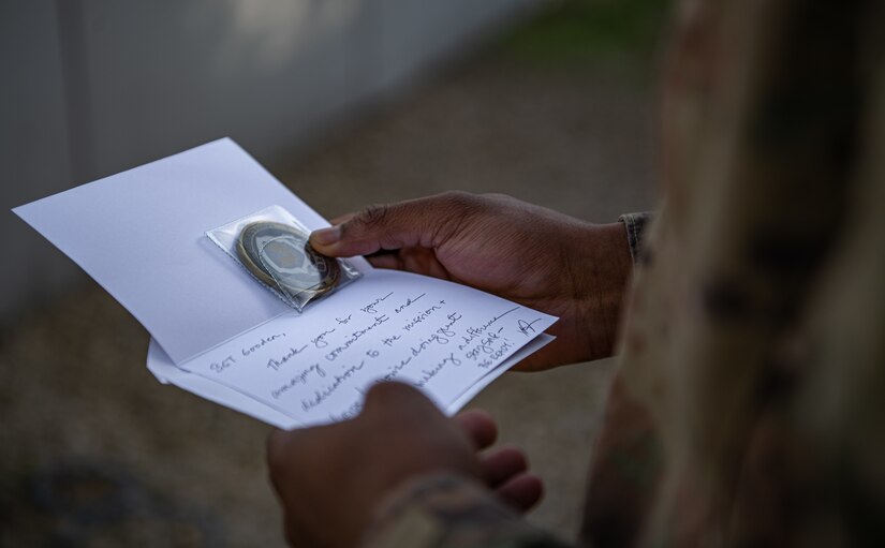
Prompt: How far are the clear plastic pouch seen at <282, 256> and the open card seen at <250, 315> from each other?
Response: approximately 3.9 centimeters

Prompt: Going by actual dimensions, which is the bigger object here, the open card seen at <250, 315> or the clear plastic pouch seen at <282, 256>?
Response: the open card

